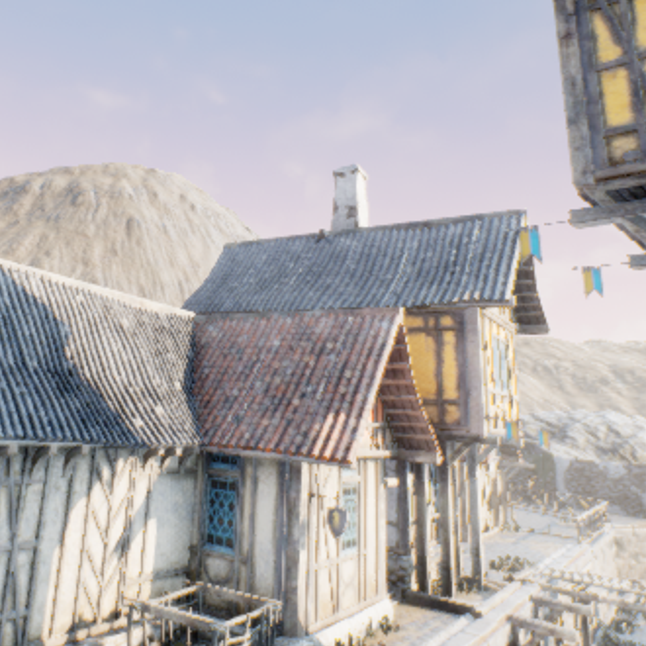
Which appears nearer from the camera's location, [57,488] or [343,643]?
[57,488]

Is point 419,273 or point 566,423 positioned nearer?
point 419,273

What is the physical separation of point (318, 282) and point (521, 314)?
20.1 ft

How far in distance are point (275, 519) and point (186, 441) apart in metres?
2.11

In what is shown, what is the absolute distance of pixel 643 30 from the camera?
26.1ft

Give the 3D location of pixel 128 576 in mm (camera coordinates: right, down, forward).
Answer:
(-3497, 4358, 11419)

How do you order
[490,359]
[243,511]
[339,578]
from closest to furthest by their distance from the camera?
[243,511] < [339,578] < [490,359]

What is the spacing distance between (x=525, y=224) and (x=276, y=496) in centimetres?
1093

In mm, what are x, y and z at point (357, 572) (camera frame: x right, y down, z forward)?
(515, 4959, 14209)

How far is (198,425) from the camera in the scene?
13.0m

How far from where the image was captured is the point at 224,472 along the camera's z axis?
1284 cm

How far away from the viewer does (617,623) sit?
31.6m

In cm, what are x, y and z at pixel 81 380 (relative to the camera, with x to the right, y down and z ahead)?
(-435, 103, 1094)

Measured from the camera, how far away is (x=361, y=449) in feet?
46.7

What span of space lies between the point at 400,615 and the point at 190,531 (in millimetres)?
5541

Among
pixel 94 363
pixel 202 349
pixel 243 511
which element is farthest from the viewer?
pixel 202 349

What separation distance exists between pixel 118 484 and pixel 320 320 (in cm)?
566

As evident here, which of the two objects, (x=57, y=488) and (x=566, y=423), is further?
(x=566, y=423)

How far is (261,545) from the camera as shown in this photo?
12.3 metres

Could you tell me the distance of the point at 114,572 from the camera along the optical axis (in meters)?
11.1

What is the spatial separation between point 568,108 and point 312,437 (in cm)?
689

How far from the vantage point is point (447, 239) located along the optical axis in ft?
61.5

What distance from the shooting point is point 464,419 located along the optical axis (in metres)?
16.5
